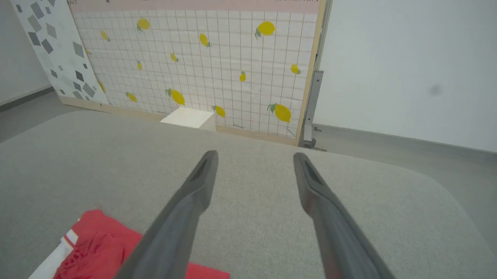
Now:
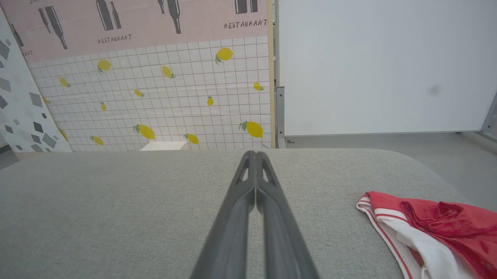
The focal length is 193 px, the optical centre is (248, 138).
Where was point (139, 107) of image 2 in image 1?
[172, 71]
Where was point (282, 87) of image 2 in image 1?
[321, 72]
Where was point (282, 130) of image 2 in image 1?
[311, 117]
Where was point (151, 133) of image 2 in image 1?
[181, 99]
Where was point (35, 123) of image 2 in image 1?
[76, 72]
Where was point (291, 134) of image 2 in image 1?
[319, 122]
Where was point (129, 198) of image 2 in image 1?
[157, 178]
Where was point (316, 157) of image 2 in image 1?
[342, 170]
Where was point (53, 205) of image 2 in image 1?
[91, 172]
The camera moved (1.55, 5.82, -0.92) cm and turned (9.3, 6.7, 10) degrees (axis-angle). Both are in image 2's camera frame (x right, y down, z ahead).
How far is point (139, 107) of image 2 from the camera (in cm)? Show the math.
Same point in image 1: (172, 71)
Lens distortion: small
Without the rotation = (172, 71) rotated by (-9.3, -6.7, -10) degrees = (140, 118)
Disparity in y = 118 - 107 = 11 px
Pixels from centre = 118 - 138 = -20 px
Depth = (focal length * move down - pixels from centre * move ahead) / disparity = (193 * 5.82 - (-20) * (-0.92)) / 11 = (1123.26 - 18.4) / 11 = 1104.86 / 11 = 100.4 cm
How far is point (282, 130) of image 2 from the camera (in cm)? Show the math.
Same point in image 1: (311, 117)
Lens distortion: small
Without the rotation = (311, 117) rotated by (-9.3, -6.7, -10) degrees = (285, 140)
Disparity in y = 140 - 130 = 10 px
Pixels from centre = 140 - 138 = 2 px
Depth = (focal length * move down - pixels from centre * move ahead) / disparity = (193 * 5.82 - 2 * (-0.92)) / 10 = (1123.26 - (-1.84)) / 10 = 1125.1 / 10 = 112.5 cm
